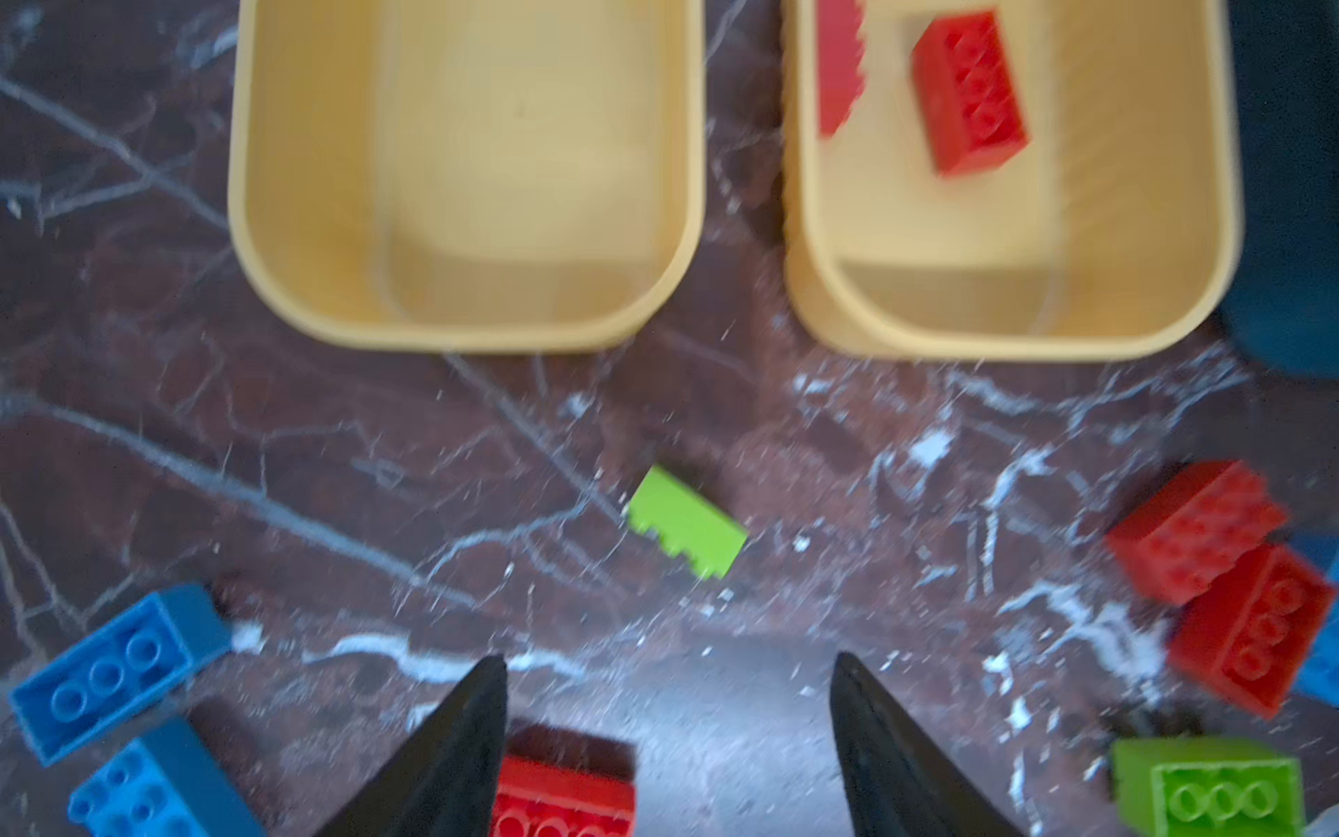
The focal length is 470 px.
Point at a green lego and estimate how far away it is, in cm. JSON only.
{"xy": [667, 510], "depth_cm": 19.3}
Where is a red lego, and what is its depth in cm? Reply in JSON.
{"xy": [959, 62], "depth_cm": 22.0}
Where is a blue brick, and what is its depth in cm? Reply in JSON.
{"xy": [169, 635], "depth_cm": 19.3}
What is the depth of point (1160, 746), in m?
0.21
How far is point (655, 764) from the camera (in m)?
0.21
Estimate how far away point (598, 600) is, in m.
0.22
